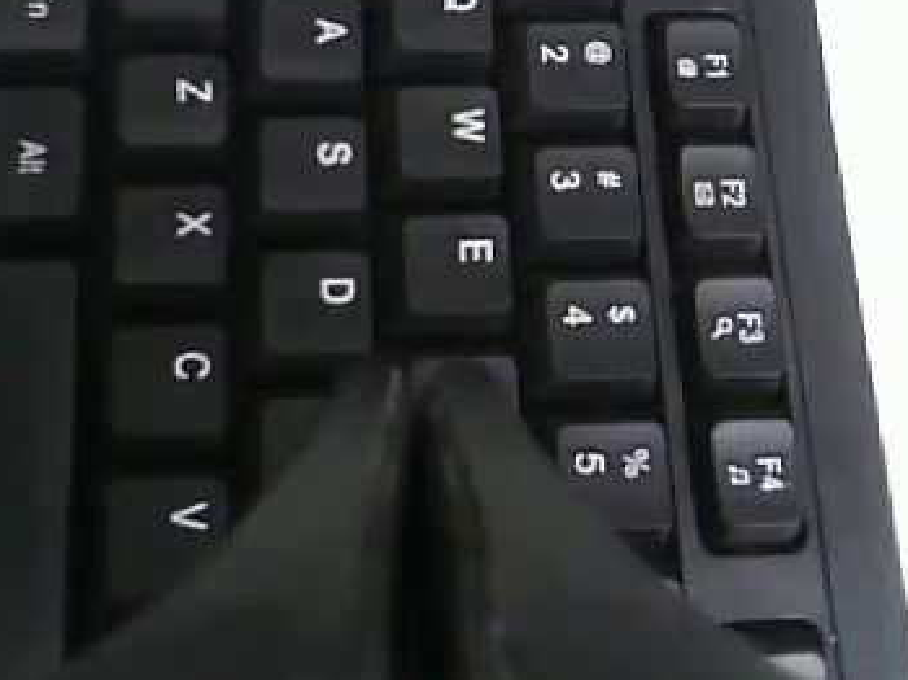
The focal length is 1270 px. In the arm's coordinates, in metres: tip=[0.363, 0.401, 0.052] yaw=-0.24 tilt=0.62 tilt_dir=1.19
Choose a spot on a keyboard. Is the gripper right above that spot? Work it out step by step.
Keyboard: at (250, 79)
Spot straight below the gripper: (358, 515)
Offset right in the picture: about -0.017 m
Offset up in the picture: about 0.059 m
Picture right, in the arm's axes = (cos(yaw), sin(yaw)) = (cos(-0.24), sin(-0.24)) = (0.971, -0.238)
Picture up, in the arm's axes = (-sin(yaw), cos(yaw)) = (0.238, 0.971)
Move = offset right * picture right + offset up * picture up = -0.017 * (0.971, -0.238) + 0.059 * (0.238, 0.971) = (-0.002, 0.061) m
New position = tip + move = (0.363, 0.401) + (-0.002, 0.061) = (0.361, 0.462) m
Distance to move = sqrt((-0.002)^2 + 0.061^2) = 0.061 m
Lined up (within 0.02 m)? 0.061 >= 0.02, so no
